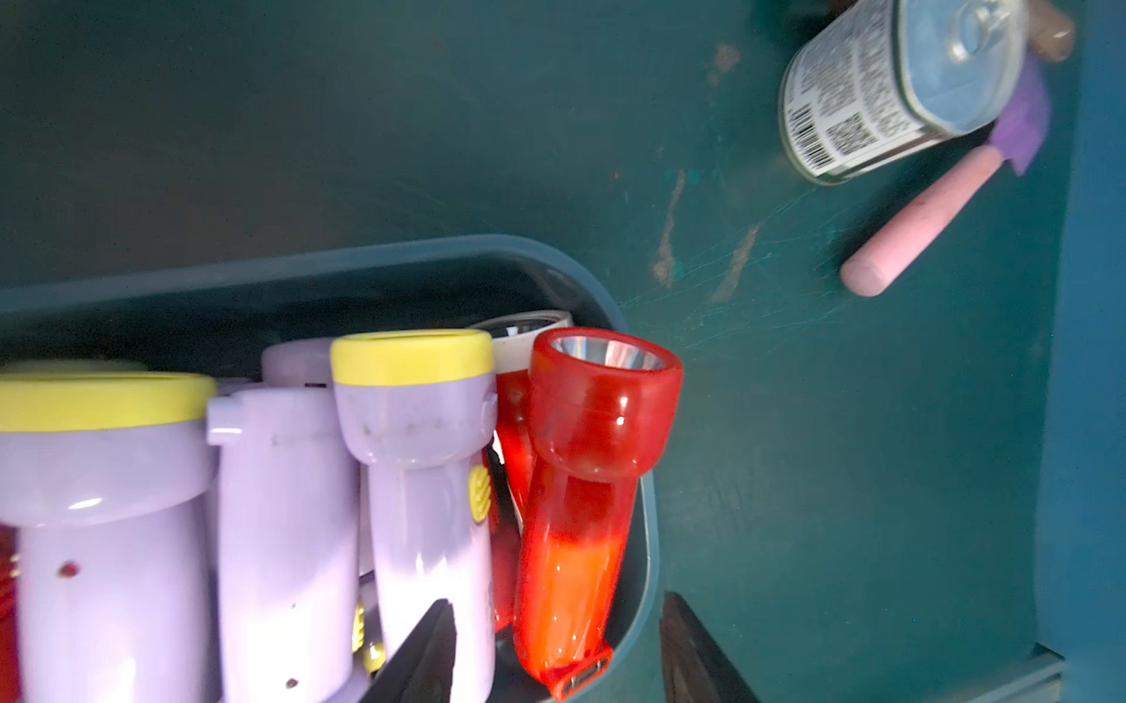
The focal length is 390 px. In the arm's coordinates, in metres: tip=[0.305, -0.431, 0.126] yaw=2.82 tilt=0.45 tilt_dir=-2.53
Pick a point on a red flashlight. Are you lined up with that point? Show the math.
Red flashlight: pixel (584, 487)
Where the gripper would land: (525, 521)
Offset right in the image: about 0.014 m
Offset up in the image: about 0.015 m
Image right, in the arm's axes = (cos(yaw), sin(yaw)) = (cos(2.82), sin(2.82)) = (-0.949, 0.316)
Image up, in the arm's axes = (-sin(yaw), cos(yaw)) = (-0.316, -0.949)
Move = offset right * image right + offset up * image up = 0.014 * (-0.949, 0.316) + 0.015 * (-0.316, -0.949) = (-0.018, -0.010) m
Target = tip + move = (0.305, -0.431) + (-0.018, -0.010) = (0.287, -0.441) m
Distance to move = sqrt((-0.018)^2 + (-0.010)^2) = 0.021 m
Lined up (within 0.02 m)? 0.021 >= 0.02, so no
